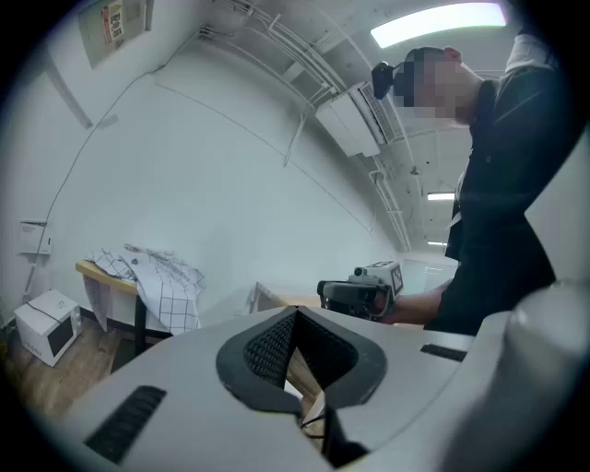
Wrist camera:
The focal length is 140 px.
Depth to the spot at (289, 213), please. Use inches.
65.2 in.
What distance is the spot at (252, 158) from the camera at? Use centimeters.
128.3 cm.
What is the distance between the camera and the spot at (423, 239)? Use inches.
168.5 in.
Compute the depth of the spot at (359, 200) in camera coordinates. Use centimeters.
275.8 cm.
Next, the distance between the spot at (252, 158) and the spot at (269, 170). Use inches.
9.0 in.
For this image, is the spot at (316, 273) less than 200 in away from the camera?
Yes.
